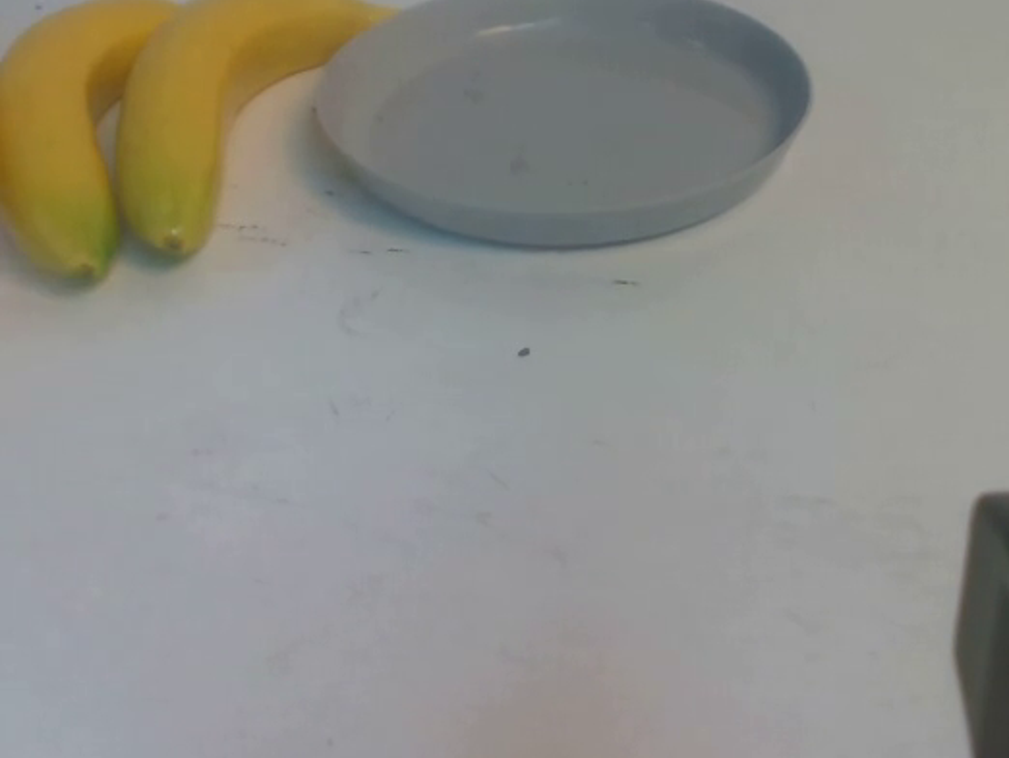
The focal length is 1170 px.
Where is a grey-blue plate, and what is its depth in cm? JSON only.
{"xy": [530, 113], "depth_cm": 46.4}
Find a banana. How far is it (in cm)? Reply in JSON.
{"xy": [246, 35], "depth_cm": 44.8}
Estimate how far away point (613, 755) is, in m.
0.258
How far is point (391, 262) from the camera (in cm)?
39.9
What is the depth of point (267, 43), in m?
0.462
